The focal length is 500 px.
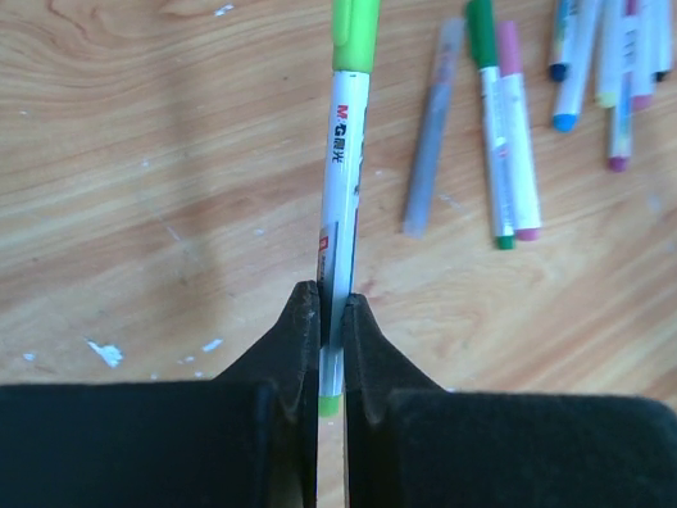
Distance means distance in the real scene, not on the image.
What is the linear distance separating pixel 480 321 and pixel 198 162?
0.549 feet

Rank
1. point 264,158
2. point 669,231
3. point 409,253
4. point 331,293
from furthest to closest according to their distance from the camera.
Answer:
1. point 669,231
2. point 409,253
3. point 264,158
4. point 331,293

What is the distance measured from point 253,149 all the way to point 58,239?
90 millimetres

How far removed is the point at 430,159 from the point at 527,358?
4.97 inches

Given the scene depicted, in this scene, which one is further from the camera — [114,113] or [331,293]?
[114,113]

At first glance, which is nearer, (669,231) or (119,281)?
(119,281)

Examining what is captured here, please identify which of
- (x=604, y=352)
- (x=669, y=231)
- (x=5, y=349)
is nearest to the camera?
(x=5, y=349)

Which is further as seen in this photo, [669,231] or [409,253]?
[669,231]

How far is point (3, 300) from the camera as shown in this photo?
192 mm

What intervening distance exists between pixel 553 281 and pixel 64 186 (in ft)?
0.845

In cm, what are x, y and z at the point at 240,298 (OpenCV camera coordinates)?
(-4.4, 2.0, 22.6)

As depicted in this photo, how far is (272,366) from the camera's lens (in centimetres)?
8.9

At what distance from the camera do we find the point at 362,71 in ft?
0.418

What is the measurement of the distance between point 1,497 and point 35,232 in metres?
0.195

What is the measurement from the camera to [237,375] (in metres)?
0.084

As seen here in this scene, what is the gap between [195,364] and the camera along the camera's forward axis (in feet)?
0.714

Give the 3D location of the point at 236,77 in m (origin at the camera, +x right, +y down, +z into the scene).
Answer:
(-0.047, -0.081, 0.228)

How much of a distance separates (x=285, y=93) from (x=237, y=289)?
0.095 meters

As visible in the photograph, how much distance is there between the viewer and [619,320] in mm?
311

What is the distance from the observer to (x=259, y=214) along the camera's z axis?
230mm

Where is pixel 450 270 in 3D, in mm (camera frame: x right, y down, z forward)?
(60, 8, 267)

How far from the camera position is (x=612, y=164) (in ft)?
1.012

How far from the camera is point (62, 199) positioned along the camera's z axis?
200 millimetres
